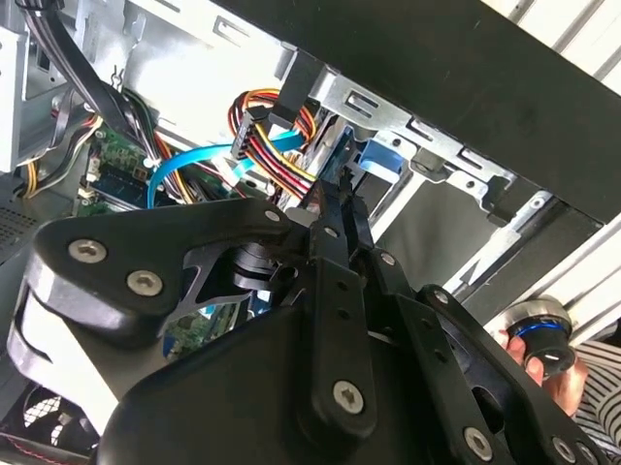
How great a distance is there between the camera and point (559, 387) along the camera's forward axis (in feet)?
1.333

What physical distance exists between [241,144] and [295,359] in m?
0.108

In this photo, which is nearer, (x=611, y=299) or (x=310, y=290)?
(x=310, y=290)

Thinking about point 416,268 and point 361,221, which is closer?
point 361,221

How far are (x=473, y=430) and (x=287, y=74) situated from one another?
0.362ft

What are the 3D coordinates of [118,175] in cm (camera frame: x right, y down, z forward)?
(-15.8, -4.6, 32.0)

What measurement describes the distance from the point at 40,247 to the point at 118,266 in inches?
0.51

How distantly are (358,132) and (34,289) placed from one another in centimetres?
11.9

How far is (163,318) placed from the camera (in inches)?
2.69

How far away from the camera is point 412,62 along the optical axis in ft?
0.382

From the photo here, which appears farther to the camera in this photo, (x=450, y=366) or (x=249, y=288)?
(x=249, y=288)

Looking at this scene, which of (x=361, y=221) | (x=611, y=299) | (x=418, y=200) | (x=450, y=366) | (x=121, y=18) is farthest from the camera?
(x=611, y=299)

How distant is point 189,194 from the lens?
0.893 ft

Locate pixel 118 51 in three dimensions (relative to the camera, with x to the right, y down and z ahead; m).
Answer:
(-0.114, -0.107, 0.228)

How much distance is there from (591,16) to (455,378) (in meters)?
0.295

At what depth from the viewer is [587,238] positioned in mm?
147

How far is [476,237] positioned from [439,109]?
0.260ft

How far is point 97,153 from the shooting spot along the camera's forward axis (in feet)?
1.028

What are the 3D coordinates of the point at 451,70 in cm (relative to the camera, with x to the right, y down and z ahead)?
(4.4, -4.9, 11.7)

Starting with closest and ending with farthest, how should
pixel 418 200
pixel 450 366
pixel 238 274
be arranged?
pixel 450 366 → pixel 238 274 → pixel 418 200

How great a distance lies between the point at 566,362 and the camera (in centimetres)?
37.8

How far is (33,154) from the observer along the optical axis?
22.9cm

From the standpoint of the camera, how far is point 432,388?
7.4 centimetres
